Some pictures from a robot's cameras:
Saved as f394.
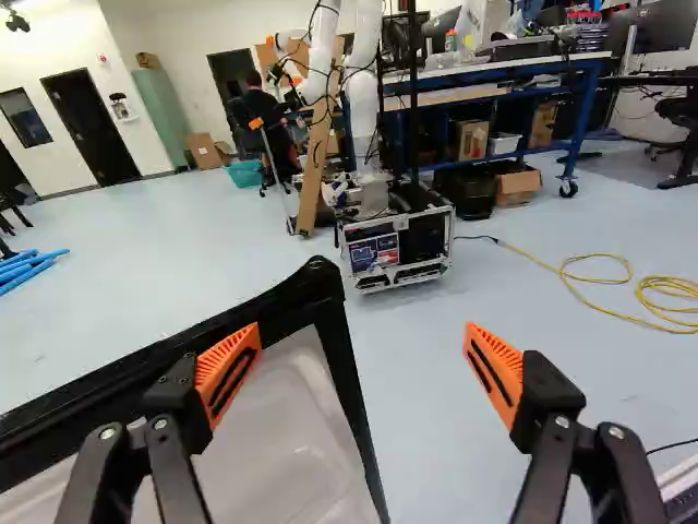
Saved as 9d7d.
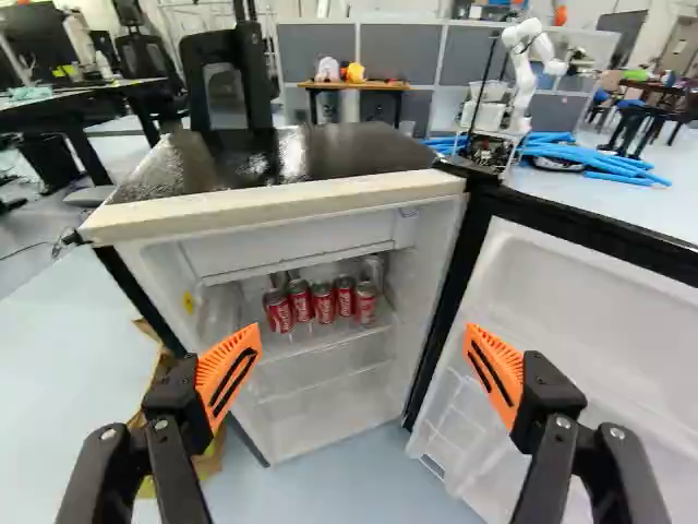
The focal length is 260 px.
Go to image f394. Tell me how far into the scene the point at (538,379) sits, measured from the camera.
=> about 12 centimetres
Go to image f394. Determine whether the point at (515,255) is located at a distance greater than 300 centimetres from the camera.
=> no
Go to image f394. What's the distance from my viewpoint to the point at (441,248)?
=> about 137 centimetres
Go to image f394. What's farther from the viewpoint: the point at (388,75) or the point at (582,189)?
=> the point at (582,189)
